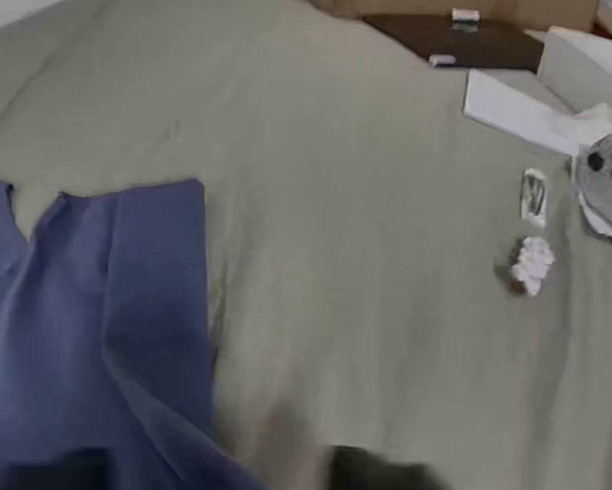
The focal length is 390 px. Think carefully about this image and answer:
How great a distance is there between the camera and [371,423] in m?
0.146

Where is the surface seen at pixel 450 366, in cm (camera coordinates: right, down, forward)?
(6.8, 5.2, 16.4)

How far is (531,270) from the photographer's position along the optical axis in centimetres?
19.4

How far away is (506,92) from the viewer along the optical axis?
1.067 ft

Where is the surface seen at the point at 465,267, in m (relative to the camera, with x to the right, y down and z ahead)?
(0.086, 0.010, 0.200)

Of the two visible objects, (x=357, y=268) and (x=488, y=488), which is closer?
(x=488, y=488)

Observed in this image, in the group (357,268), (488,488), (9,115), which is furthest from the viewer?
(9,115)

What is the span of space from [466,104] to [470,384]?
0.785ft

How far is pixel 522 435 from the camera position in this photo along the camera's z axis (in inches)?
5.64

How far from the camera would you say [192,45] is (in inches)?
15.00

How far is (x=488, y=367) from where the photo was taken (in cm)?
16.4

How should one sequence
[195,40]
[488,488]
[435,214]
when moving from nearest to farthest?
[488,488], [435,214], [195,40]

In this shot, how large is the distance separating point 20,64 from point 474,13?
0.654m

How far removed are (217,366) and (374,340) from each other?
0.234 ft

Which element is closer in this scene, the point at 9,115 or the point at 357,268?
the point at 357,268

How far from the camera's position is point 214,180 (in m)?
0.233

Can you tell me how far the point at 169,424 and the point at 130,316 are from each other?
5.4 cm

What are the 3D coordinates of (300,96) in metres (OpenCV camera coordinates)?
(0.000, -0.119, 0.299)

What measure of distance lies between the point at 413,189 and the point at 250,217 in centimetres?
10.1

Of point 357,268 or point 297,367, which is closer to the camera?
point 297,367

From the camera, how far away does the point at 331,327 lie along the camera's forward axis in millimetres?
173

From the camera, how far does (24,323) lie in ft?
0.504

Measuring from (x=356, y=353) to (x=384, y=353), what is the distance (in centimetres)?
1.3
